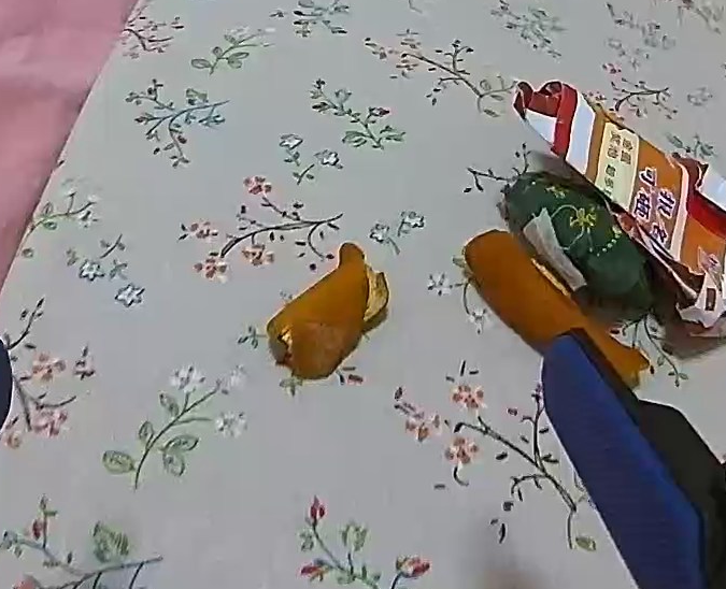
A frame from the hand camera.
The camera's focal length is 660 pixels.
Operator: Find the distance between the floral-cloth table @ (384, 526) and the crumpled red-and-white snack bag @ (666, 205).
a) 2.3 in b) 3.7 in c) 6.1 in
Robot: c
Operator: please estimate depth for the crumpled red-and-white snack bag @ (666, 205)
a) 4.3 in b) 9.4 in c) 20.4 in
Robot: b
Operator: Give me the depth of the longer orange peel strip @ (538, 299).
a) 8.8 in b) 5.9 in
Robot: a
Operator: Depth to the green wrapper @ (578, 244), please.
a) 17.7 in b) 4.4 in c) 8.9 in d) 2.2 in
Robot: c
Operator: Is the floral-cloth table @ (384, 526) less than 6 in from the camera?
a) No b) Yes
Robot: a
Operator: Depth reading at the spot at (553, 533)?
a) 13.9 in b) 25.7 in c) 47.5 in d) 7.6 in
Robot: d
